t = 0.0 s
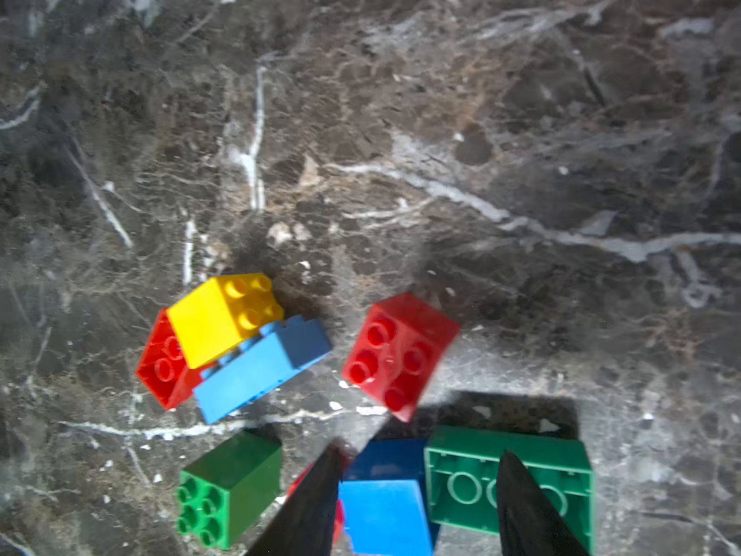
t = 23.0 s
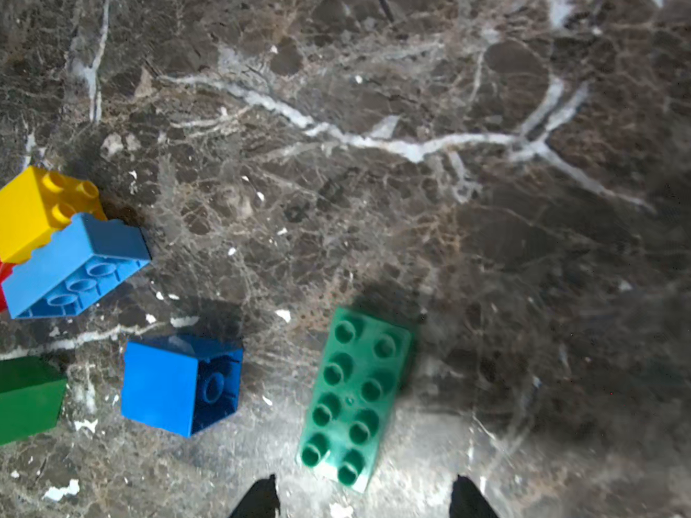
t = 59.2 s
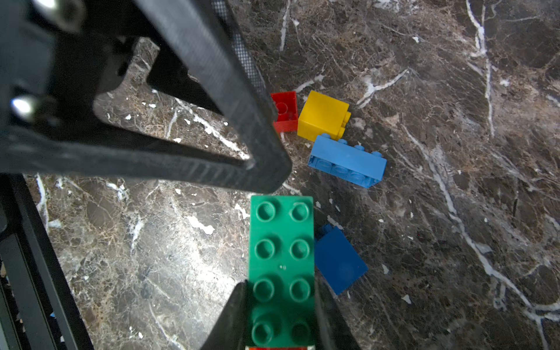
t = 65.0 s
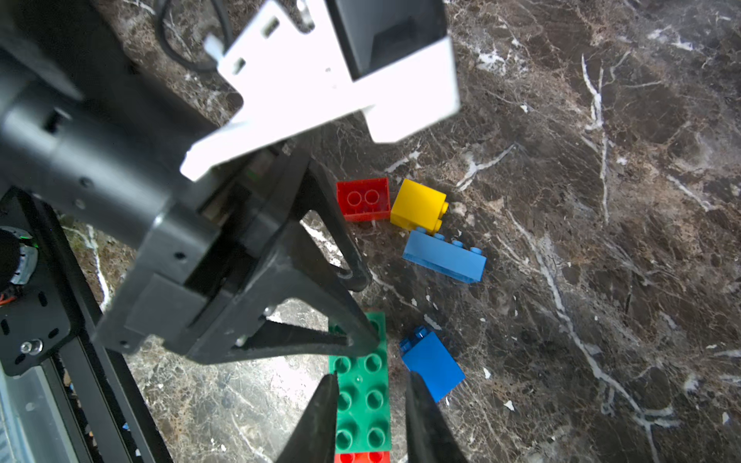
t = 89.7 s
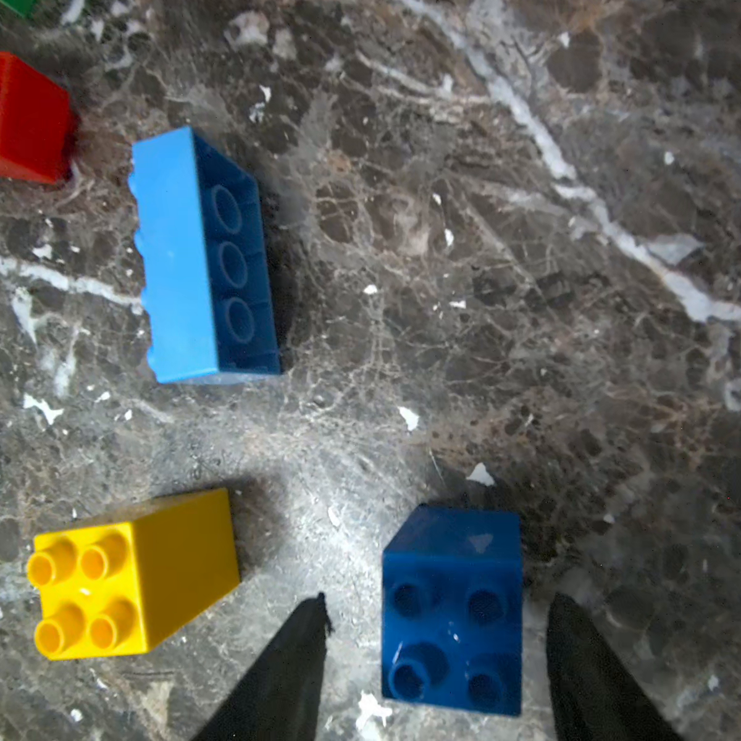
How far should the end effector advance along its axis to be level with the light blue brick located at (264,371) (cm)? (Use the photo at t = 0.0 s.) around 5.0 cm
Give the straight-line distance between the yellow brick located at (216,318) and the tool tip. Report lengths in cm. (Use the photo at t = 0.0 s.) around 11.7 cm
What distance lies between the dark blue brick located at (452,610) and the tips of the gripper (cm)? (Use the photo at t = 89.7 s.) around 1.0 cm
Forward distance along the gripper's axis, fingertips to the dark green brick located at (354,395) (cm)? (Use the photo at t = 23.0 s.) around 4.4 cm
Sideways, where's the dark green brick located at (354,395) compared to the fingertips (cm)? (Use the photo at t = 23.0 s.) 0.2 cm left
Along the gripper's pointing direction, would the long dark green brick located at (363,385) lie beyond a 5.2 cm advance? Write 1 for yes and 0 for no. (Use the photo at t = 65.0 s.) 0
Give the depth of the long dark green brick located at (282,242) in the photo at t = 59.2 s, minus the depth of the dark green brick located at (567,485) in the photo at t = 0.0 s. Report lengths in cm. -2.6 cm
